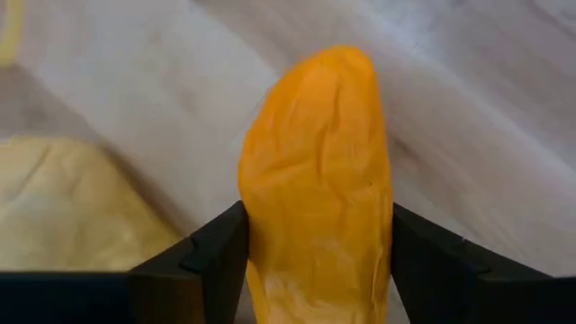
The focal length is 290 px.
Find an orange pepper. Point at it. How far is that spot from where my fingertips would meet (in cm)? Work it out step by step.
Where the fingertips would meet: at (316, 213), depth ≈ 10.9 cm
Orange pepper: at (315, 184), depth ≈ 8.9 cm
Ahead = object depth - fingertip depth = 8.9 - 10.9 = -2.0 cm
Right of the fingertips ≈ -0.2 cm
Down from the fingertips ≈ -1.2 cm
Distance = sqrt(ahead^2 + right^2 + down^2) = sqrt((-2.0)^2 + (-0.2)^2 + (-1.2)^2) = 2.3 cm
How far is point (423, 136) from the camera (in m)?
0.122
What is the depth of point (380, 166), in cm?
8.8
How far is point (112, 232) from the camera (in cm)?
12.4
